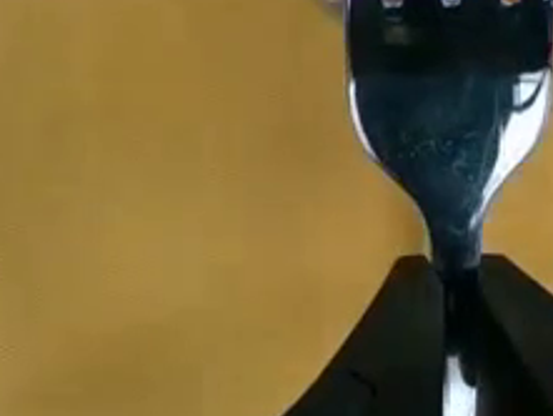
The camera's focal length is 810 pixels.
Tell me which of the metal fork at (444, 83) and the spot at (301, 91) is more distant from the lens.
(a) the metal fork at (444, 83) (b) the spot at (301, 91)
(b) the spot at (301, 91)

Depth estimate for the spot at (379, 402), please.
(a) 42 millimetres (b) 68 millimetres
(b) 68 millimetres

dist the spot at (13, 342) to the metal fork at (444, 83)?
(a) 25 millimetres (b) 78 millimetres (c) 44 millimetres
(b) 78 millimetres

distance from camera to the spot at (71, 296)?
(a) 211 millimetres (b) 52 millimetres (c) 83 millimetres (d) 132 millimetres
(d) 132 millimetres

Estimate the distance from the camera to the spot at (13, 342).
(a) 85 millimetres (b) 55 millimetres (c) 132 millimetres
(c) 132 millimetres

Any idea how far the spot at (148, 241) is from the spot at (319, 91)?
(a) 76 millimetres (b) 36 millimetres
(b) 36 millimetres

